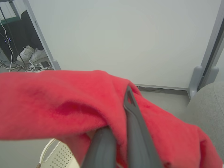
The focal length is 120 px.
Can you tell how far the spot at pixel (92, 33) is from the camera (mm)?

662

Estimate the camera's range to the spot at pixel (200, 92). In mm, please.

358

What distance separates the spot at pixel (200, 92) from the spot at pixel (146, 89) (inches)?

19

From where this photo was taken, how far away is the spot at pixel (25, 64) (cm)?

142

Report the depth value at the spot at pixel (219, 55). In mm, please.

510

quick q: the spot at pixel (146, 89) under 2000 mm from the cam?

Yes.

